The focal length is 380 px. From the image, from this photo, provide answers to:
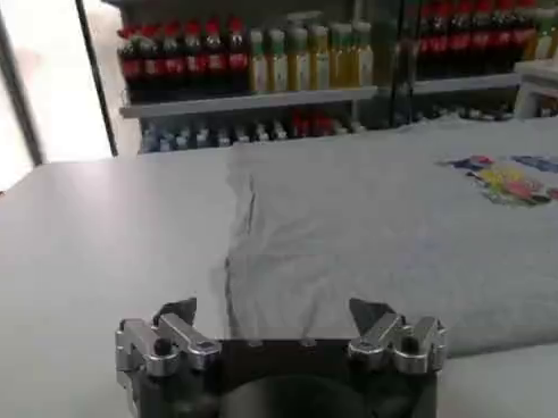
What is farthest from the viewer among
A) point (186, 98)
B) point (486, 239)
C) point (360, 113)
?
point (360, 113)

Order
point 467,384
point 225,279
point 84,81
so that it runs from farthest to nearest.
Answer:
point 84,81
point 225,279
point 467,384

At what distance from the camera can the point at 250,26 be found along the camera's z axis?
1.501 metres

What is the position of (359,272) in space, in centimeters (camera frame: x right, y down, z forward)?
(6.2, 4.9, 29.4)

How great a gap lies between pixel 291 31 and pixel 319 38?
0.103 meters

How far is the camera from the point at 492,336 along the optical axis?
232 millimetres

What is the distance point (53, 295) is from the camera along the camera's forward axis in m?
0.276

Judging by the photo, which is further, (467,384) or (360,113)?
(360,113)

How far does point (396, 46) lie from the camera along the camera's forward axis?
3.916ft

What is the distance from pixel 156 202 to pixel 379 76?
3.649 ft

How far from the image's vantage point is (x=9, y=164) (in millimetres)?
1939

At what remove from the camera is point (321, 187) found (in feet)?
1.436

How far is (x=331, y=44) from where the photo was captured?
4.263ft

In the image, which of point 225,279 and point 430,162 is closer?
point 225,279

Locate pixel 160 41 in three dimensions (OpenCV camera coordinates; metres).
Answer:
(-0.388, -0.548, 1.204)

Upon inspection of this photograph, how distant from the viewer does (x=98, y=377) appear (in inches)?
8.28

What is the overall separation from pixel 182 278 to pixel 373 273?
14.9cm

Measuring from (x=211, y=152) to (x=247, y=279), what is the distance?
32.1 cm

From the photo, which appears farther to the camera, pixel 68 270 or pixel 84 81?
pixel 84 81

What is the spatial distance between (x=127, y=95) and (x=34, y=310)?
1159 mm

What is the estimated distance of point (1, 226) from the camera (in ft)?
1.248

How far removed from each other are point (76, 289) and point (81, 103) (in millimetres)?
1878

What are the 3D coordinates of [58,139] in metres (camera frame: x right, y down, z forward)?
(-1.171, -0.371, 1.907)
